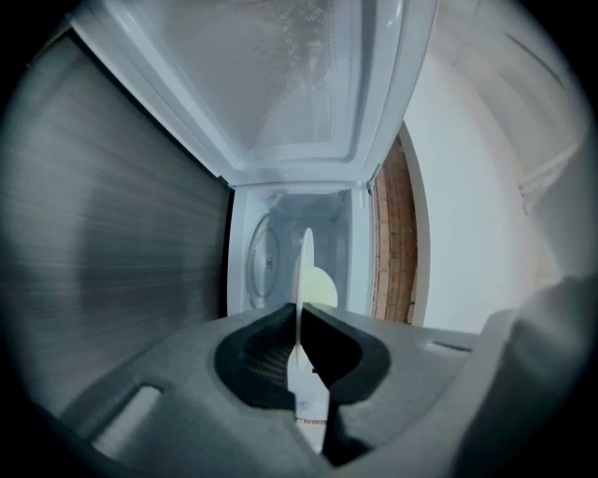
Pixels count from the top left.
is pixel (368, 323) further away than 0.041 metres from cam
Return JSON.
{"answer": true}
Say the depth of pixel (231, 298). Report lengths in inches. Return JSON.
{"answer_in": 8.8}
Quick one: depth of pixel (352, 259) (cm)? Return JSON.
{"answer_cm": 20.0}
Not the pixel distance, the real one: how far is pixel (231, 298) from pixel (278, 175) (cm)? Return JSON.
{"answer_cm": 22.4}
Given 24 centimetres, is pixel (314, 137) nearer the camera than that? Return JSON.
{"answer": true}
